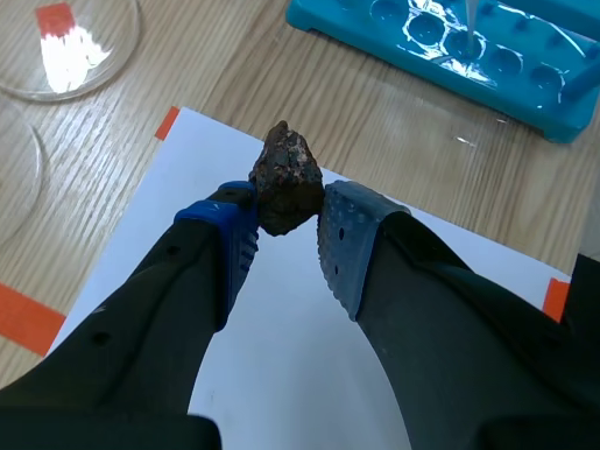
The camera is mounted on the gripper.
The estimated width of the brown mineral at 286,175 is 0.022 m.
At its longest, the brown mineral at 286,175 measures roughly 0.036 m.
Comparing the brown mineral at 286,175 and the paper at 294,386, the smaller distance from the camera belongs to the brown mineral.
